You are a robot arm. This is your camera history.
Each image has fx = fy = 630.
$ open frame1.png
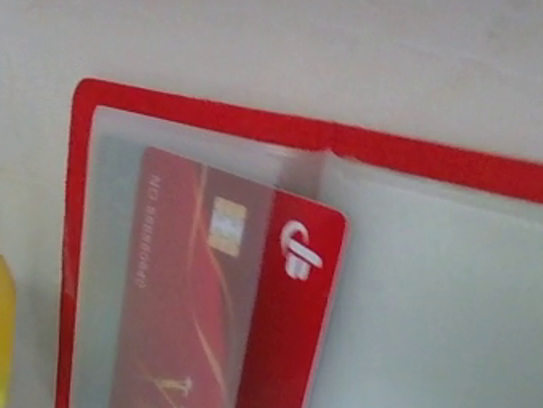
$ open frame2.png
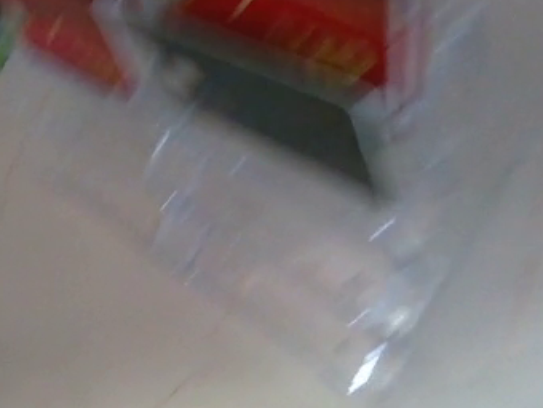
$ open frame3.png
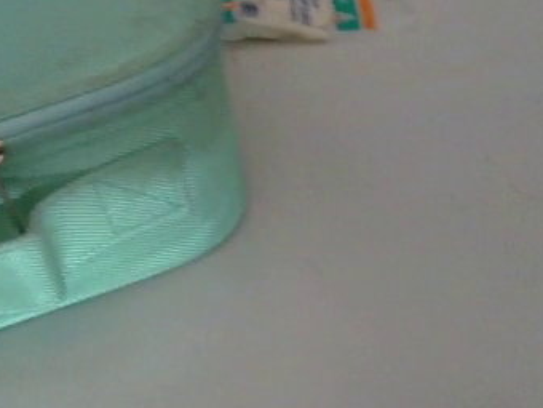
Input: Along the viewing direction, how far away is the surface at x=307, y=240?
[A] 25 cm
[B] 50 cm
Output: [A]
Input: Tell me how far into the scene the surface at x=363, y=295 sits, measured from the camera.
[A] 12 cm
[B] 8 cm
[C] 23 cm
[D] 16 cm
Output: [C]
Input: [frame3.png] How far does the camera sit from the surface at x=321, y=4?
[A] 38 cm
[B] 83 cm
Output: [A]
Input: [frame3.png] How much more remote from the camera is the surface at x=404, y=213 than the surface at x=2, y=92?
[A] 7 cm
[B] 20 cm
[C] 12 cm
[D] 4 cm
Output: [A]
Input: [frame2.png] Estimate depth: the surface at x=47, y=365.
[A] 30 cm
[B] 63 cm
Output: [A]
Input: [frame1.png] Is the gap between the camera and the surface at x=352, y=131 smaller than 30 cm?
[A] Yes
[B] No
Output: [A]
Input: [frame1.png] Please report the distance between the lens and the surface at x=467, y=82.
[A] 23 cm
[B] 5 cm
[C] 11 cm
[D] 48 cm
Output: [C]
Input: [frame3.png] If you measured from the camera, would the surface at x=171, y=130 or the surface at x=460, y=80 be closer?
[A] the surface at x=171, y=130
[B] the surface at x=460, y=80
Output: [A]
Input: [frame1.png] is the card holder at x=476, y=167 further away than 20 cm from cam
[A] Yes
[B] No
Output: [B]
